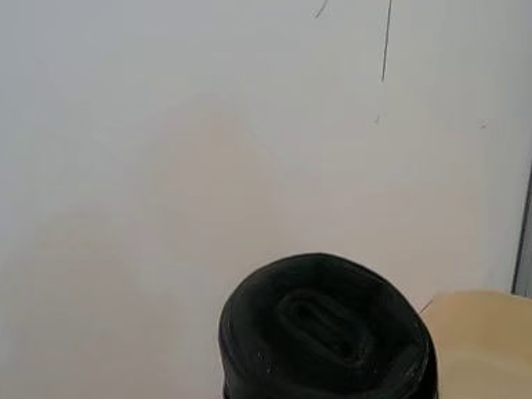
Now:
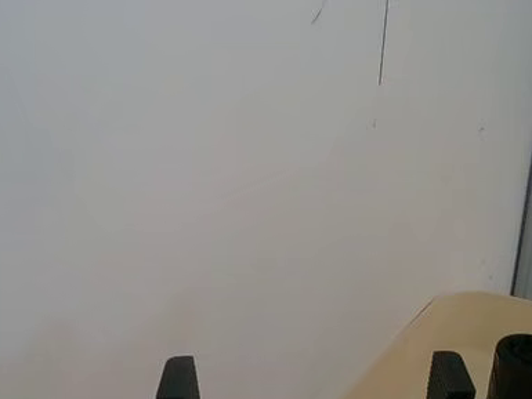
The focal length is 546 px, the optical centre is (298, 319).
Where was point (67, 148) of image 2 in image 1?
[71, 140]
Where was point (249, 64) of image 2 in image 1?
[253, 58]
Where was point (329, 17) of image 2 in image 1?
[333, 12]
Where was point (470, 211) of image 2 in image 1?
[472, 210]
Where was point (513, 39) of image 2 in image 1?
[515, 37]
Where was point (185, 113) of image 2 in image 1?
[190, 107]
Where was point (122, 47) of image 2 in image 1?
[127, 39]
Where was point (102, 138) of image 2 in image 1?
[107, 131]
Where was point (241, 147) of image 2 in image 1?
[245, 141]
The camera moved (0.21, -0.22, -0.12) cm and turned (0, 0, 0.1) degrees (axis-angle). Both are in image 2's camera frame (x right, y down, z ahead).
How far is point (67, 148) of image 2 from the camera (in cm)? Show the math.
In image 1: (71, 140)
Lens distortion: small
With the camera's turn undone = (71, 140) rotated by (0, 0, -0.1) degrees = (71, 140)
Parallax in y = 140 - 148 = -8 px, too small to triangulate
Depth by eye ≈ 18.7 cm
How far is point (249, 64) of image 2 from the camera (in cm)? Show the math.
In image 1: (253, 58)
Lens distortion: small
With the camera's turn undone = (253, 58) rotated by (0, 0, -0.1) degrees = (253, 58)
Parallax in y = 58 - 64 = -6 px, too small to triangulate
Depth by eye ≈ 25.2 cm
